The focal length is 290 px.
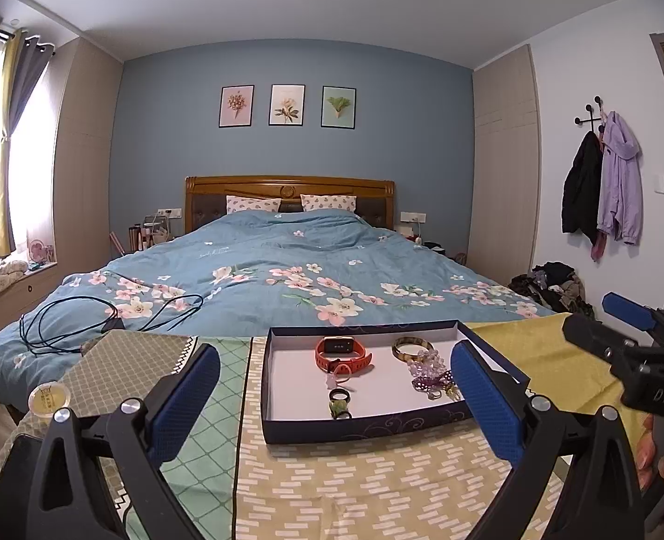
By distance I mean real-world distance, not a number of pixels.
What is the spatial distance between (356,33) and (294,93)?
814mm

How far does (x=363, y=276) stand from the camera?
1.117 m

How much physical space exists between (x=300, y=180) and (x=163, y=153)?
132.6 centimetres

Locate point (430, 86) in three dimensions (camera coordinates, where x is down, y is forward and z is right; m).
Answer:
(-1.759, 2.225, 0.950)

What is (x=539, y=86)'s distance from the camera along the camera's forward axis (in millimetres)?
1397

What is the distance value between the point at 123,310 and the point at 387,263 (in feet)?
3.577

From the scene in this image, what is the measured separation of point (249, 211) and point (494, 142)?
220.4 cm

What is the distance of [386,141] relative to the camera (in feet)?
7.657

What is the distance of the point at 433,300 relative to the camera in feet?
2.837

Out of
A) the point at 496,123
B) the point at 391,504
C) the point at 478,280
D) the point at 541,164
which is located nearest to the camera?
the point at 391,504

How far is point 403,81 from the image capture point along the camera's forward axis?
219.6 centimetres

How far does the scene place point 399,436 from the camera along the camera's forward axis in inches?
9.37

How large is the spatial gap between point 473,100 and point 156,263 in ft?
9.968

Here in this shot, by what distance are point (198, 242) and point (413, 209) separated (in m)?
1.865

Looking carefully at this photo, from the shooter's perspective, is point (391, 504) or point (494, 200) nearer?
point (391, 504)

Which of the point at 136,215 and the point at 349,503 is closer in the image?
the point at 349,503

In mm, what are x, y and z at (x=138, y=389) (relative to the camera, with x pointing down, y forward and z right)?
(140, 254, -223)

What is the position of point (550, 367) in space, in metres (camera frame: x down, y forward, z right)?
(0.150, 0.318, 0.327)

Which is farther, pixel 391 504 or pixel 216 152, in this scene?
pixel 216 152

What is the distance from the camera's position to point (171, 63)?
1.890m

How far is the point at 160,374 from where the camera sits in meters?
0.292

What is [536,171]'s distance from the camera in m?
1.648

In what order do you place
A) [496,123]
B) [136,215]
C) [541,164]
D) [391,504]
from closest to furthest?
[391,504]
[541,164]
[496,123]
[136,215]
